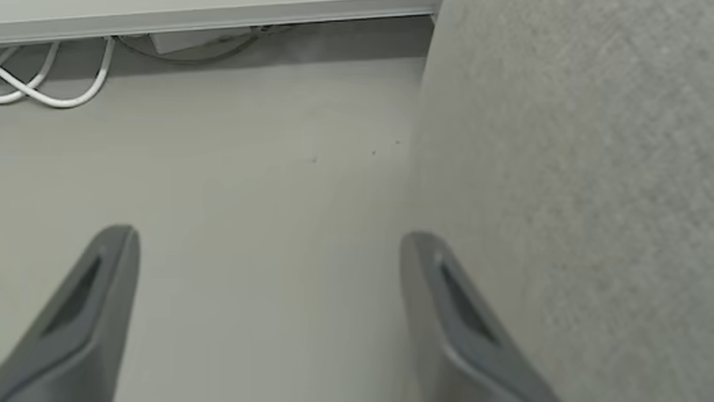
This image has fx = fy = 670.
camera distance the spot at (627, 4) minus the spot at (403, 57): -52.2cm
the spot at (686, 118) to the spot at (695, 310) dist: 3.9cm
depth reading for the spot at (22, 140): 58.1cm
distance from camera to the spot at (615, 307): 14.9cm
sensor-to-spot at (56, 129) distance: 59.4cm
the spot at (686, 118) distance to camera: 14.2cm
